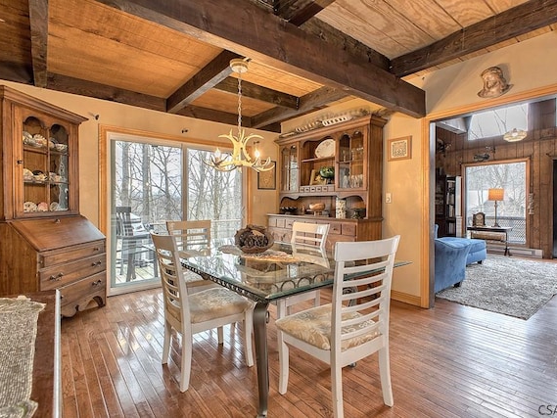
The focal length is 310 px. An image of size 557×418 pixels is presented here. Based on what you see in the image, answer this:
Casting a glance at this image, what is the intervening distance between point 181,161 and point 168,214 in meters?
0.79

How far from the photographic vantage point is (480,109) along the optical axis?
293 cm

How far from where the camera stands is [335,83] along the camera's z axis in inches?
97.2

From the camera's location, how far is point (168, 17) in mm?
1642

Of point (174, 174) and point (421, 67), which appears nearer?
point (421, 67)

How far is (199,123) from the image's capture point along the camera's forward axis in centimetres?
454

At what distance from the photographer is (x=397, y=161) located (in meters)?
3.69

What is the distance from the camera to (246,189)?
4.97 meters

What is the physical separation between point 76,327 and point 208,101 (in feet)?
10.2

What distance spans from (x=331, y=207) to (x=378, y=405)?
10.3ft

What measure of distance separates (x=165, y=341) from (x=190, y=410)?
0.61m

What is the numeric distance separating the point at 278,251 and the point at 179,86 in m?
2.42

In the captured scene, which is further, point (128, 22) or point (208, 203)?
point (208, 203)

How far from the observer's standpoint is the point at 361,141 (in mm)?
3976

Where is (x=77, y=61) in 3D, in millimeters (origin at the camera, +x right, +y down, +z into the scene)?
(-1979, -1462, 3090)

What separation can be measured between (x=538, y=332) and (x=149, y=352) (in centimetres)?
339

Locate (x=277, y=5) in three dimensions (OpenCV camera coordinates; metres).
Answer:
(0.00, -1.38, 2.06)

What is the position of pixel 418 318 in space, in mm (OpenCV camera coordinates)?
(1442, 1127, 3090)

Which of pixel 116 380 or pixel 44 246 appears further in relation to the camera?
pixel 44 246

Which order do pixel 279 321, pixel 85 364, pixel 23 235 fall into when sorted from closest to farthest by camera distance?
pixel 279 321 < pixel 85 364 < pixel 23 235

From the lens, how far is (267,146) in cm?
521

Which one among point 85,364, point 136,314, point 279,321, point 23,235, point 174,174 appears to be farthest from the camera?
point 174,174

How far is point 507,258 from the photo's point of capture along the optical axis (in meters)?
6.27
